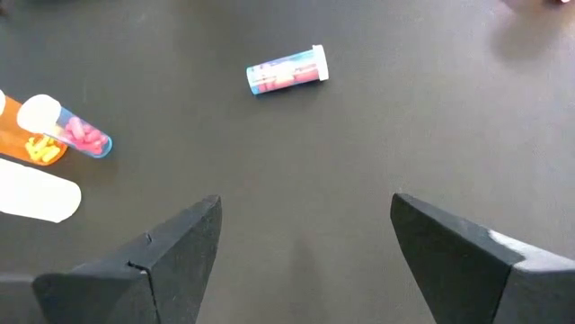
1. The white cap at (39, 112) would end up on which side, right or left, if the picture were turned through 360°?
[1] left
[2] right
1
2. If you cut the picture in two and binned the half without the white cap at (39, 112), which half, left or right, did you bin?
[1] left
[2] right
2
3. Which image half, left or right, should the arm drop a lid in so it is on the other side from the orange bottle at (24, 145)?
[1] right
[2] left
1
